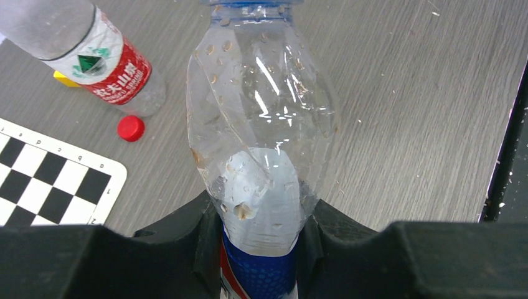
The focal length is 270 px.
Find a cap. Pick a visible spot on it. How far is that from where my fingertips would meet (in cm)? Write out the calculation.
Where the fingertips would meet: pixel (258, 183), depth ≈ 14.9 cm
Cap: pixel (131, 127), depth ≈ 32.3 cm
Forward = object depth − fingertip depth = 32.3 − 14.9 = 17.4 cm
Right of the fingertips ≈ -15.7 cm
Down from the fingertips ≈ -4.6 cm
Straight-line distance = √(forward² + right² + down²) = √(17.4² + (-15.7)² + (-4.6)²) = 23.9 cm
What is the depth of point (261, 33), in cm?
8.2
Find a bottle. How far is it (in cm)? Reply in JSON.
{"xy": [61, 29], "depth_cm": 20.6}
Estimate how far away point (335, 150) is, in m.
0.280
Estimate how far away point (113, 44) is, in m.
0.245
